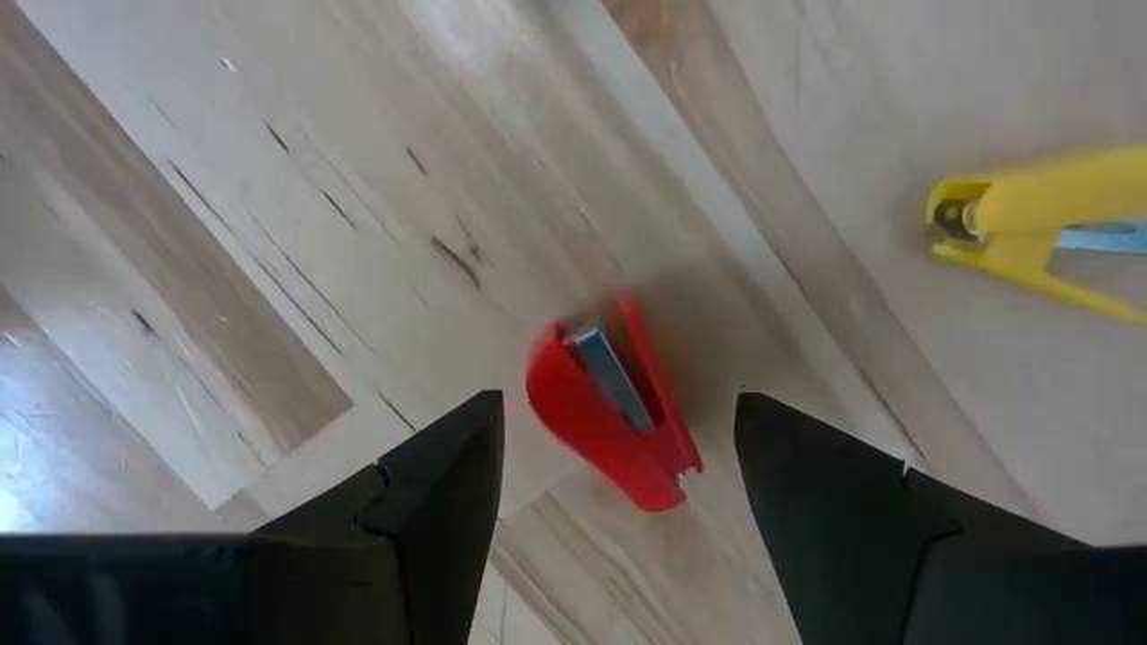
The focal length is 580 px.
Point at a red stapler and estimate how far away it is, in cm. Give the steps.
Position in the image: (599, 395)
Endpoints: (560, 436), (669, 390)
Apparent size = √((669 - 560)² + (436 - 390)²) = 118 px
Actual size ≈ 2.4 cm
Depth = focal length × actual size / apparent size = 580 × 2.4 / 118 = 11.8 cm
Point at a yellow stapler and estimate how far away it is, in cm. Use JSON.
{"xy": [1009, 215], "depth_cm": 9.6}
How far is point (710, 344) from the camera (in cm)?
12.1
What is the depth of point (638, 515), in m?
0.128
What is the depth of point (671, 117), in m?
0.112
